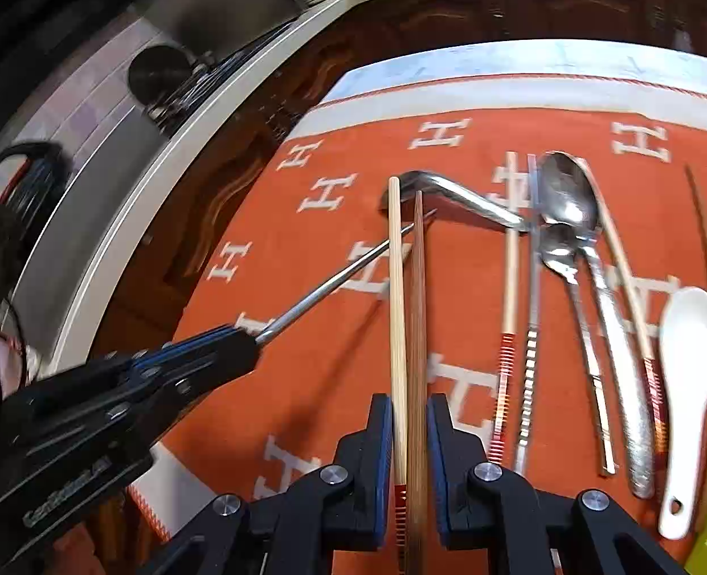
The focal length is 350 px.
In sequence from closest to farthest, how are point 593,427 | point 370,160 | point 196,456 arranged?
point 593,427 < point 196,456 < point 370,160

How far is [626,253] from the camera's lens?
153mm

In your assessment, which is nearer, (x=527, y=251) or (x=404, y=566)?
(x=404, y=566)

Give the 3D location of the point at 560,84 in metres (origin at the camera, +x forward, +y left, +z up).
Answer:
(0.252, -0.186, 0.203)

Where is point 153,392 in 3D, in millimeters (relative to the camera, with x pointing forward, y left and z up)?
(100, 68, -32)

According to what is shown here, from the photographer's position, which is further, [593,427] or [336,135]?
[336,135]

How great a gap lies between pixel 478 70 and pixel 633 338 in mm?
340

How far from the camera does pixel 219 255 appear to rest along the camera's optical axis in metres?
0.36

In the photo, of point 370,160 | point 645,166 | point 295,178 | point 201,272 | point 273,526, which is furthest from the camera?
point 201,272

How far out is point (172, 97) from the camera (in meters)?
0.64

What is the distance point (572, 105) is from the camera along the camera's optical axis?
0.23 metres

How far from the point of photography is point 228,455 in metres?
0.22

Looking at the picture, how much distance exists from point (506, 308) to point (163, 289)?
1.445ft

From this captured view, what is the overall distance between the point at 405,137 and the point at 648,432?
29.7cm

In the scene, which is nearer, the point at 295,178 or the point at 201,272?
the point at 295,178

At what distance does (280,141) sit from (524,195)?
48.8 cm

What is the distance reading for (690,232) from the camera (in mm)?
134

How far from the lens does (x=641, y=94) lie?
0.659 ft

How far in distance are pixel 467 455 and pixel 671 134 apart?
28.7 cm

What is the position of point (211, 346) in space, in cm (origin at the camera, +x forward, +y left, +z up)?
(12.8, 5.6, -2.2)

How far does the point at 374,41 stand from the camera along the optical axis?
2.415ft

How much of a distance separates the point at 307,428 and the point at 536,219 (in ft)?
0.62

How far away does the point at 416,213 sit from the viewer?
21.1 cm
